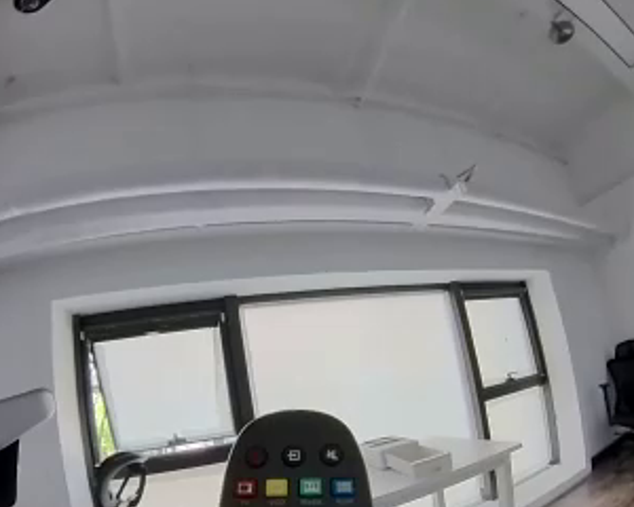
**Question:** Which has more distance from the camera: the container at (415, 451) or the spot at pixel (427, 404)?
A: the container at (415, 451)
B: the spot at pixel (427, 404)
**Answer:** B

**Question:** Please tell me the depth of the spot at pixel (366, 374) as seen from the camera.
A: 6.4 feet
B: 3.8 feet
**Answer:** A

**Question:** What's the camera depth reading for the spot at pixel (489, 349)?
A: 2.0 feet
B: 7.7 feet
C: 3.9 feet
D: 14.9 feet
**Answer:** B

